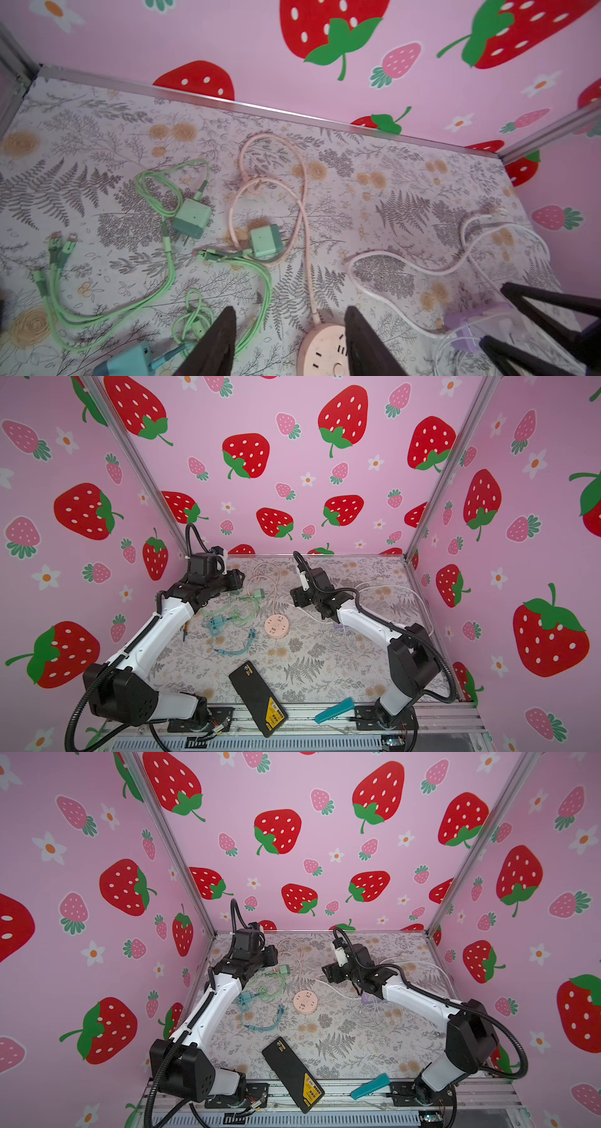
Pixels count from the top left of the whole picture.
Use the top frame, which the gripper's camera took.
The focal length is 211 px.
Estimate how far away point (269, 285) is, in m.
0.30
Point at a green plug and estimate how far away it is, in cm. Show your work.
Position in the image: (266, 242)
Opposite edges: (251, 245), (280, 238)
Size in the image = sqrt((280 - 251)**2 + (245 - 238)**2) = 30 px
Physical size ~ 4.6 cm
Depth = focal length * physical size / size in the image = 211 * 4.6 / 30 = 32.4 cm
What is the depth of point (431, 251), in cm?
43.3
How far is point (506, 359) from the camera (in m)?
0.17
